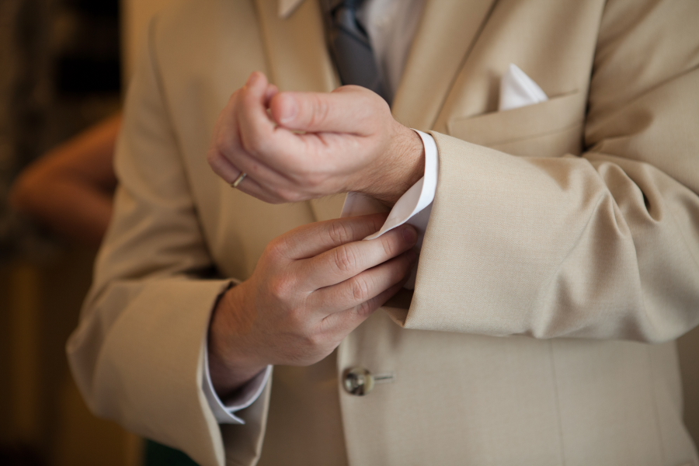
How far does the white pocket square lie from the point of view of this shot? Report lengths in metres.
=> 0.484 meters
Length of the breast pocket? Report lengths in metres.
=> 0.106 meters
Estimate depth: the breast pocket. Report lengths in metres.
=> 0.491 meters
